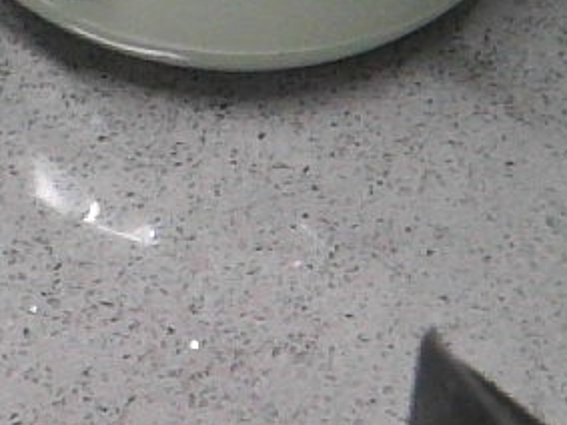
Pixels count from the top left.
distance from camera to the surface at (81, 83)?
approximately 35.0 centimeters
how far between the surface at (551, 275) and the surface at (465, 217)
approximately 3.3 centimeters
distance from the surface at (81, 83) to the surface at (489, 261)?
approximately 15.4 centimeters
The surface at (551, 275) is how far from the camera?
approximately 34.9 centimeters
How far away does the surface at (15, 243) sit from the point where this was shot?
approximately 31.7 centimeters
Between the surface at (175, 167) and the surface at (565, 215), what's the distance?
approximately 13.6 centimeters
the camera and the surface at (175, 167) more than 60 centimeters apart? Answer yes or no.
no
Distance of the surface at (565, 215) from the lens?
approximately 36.1 centimeters
